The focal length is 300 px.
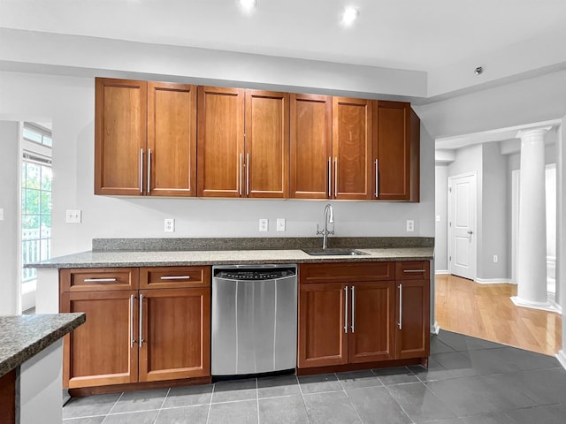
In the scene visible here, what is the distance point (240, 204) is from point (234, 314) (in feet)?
3.47

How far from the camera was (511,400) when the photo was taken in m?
2.04

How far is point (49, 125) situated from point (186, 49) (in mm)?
2416

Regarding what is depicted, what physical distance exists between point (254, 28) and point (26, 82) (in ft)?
6.51

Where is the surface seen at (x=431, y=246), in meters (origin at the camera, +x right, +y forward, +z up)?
(1.57, 3.13, -0.36)

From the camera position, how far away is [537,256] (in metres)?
4.16

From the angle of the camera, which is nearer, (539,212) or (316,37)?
(316,37)

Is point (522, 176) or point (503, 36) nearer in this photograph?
point (503, 36)

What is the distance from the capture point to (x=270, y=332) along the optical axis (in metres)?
2.23

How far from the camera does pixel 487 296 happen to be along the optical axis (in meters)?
4.50

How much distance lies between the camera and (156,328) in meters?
2.11

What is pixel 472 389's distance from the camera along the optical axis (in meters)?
2.17

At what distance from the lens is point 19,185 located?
10.4 ft

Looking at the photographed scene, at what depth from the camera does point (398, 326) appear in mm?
2420

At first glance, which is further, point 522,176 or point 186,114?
point 522,176

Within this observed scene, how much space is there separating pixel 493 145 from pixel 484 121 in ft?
10.3

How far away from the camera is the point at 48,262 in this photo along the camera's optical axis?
1984 mm

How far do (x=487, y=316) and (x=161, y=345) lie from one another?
3.77 metres

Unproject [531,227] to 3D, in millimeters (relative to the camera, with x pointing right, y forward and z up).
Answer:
(3520, 4172, -219)

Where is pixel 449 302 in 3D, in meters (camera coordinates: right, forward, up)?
(2.39, 4.23, -1.30)

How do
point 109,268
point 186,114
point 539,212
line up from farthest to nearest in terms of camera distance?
point 539,212
point 186,114
point 109,268

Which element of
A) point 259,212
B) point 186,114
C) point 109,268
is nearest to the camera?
point 109,268

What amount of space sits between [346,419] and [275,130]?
7.17ft
